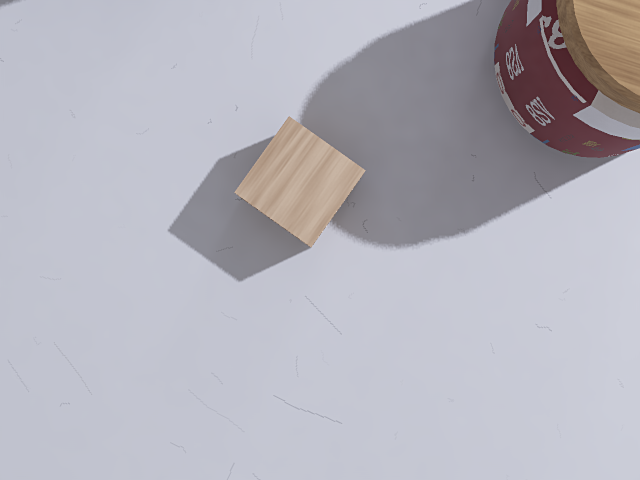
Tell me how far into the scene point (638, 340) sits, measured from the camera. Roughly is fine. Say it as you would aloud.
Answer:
Forty-three centimetres
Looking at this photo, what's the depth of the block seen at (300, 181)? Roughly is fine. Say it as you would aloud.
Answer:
Forty centimetres
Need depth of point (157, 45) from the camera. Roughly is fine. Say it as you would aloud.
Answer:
Forty-three centimetres
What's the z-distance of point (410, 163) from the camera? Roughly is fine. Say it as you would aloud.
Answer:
Forty-three centimetres
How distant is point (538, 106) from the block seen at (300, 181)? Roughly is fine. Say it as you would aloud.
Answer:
Ten centimetres
